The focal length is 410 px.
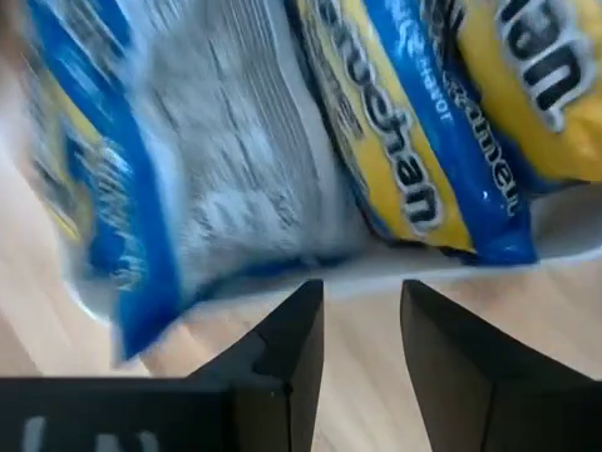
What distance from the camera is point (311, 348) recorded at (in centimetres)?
7.7

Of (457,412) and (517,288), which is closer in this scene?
(457,412)

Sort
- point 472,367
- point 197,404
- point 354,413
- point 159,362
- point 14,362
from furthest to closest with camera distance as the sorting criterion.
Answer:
point 14,362
point 159,362
point 354,413
point 472,367
point 197,404

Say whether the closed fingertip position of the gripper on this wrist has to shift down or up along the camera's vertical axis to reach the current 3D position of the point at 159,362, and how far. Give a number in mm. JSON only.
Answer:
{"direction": "down", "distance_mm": 65}

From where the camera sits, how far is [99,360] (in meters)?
0.274

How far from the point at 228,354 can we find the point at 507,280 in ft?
0.461

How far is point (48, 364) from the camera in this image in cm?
29.6

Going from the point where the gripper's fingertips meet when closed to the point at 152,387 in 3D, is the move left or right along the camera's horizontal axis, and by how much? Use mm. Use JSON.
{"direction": "left", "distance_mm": 29}

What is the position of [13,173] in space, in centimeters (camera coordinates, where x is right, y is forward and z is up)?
(-20.7, 30.0, 3.8)

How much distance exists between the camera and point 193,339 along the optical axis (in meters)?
0.240

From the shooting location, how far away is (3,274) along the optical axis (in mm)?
312

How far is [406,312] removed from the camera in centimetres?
9.4

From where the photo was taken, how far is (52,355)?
11.57 inches

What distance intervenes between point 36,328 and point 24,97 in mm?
164

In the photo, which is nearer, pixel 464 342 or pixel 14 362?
pixel 464 342

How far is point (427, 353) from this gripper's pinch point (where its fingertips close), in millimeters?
30

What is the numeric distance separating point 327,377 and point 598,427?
178mm

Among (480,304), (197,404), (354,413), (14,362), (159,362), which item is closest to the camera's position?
(197,404)

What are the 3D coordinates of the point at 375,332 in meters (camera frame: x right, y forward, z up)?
(0.036, 0.192, -0.051)

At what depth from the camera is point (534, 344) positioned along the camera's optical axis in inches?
6.40

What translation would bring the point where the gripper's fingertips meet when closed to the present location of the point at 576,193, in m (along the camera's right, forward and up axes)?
(0.090, 0.041, 0.031)

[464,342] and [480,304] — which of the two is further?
[480,304]

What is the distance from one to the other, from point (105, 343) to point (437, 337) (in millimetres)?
255

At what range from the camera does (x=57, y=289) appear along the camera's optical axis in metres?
0.287

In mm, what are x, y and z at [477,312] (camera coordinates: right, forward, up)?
(77, 172, -37)

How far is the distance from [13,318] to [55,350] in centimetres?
4.9

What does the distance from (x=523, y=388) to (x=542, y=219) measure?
0.124 m
